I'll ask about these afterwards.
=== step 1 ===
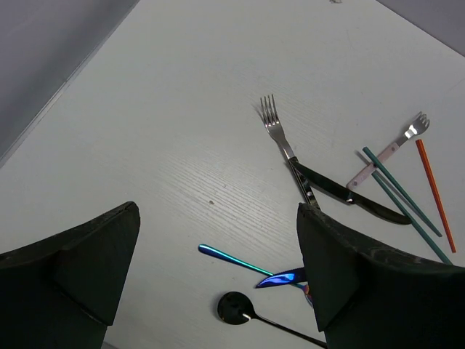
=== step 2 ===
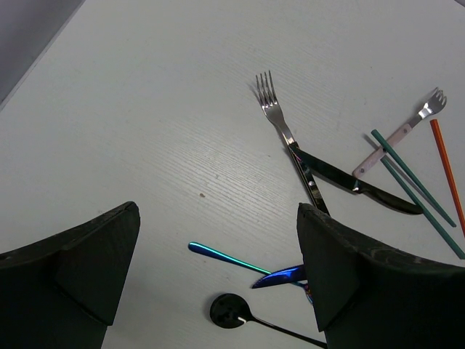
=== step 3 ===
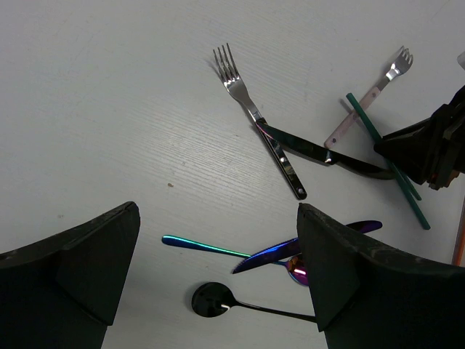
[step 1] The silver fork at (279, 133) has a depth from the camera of 0.430 metres.
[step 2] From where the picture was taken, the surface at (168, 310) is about 0.326 metres away.
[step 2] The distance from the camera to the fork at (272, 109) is 0.382 metres.
